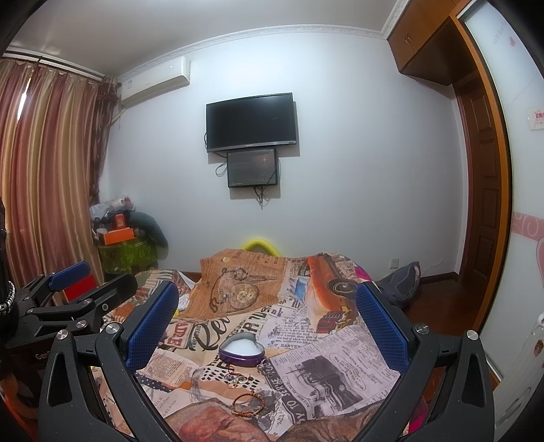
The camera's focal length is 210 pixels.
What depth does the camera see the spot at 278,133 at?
1.49 meters

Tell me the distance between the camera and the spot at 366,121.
1.43 meters

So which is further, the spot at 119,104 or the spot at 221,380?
the spot at 119,104

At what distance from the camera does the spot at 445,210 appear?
1.43 meters

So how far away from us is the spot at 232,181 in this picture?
1.61 meters

